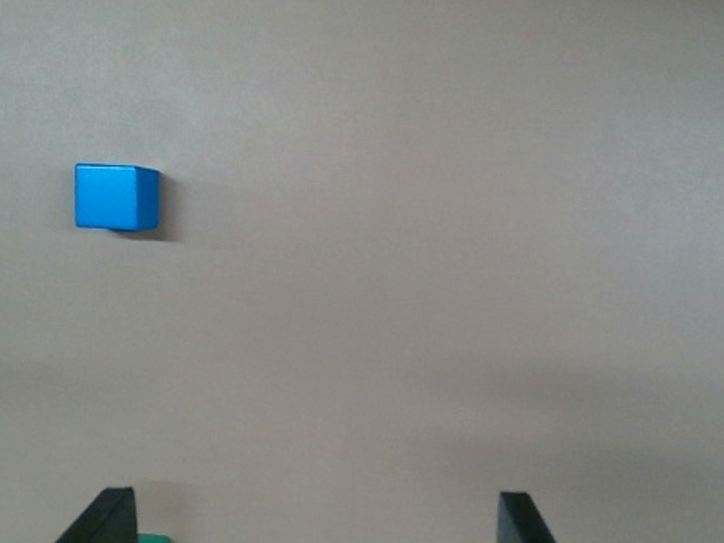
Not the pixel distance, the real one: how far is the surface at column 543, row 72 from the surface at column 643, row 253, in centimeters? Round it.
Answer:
My estimate is 18cm.
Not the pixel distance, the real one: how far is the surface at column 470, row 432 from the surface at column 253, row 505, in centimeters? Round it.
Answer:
My estimate is 21cm.
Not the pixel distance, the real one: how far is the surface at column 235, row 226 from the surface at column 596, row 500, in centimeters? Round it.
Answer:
My estimate is 41cm.
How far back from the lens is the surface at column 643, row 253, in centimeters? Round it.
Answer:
Close to 53cm.
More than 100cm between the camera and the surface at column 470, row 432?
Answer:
no
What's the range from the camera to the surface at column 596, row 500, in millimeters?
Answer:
I'd estimate 551mm.
